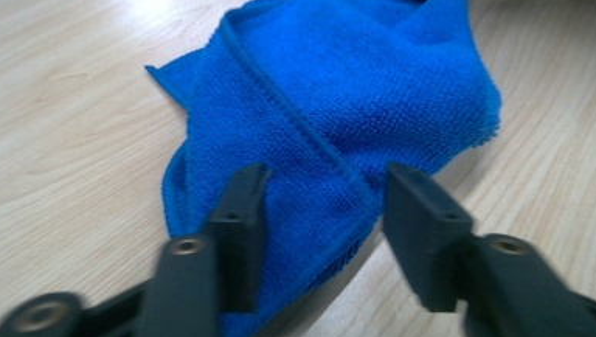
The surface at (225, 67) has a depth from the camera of 0.132 m.
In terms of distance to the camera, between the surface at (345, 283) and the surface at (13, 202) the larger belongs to the surface at (13, 202).
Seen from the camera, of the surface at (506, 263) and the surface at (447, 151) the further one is the surface at (447, 151).
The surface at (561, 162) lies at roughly 0.151 m from the camera.
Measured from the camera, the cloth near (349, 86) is 0.118 m away.
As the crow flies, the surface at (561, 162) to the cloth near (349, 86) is 0.108 m.
